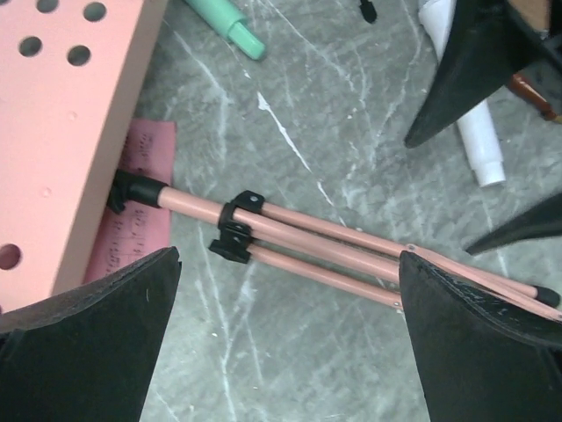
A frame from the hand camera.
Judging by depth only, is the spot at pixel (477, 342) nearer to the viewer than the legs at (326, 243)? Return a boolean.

True

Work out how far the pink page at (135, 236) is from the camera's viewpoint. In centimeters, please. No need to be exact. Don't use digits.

Thirty-five centimetres.

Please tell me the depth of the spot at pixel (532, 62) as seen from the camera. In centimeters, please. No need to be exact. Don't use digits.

Nineteen centimetres.

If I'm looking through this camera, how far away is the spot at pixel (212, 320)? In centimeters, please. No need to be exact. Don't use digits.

Thirty-four centimetres.

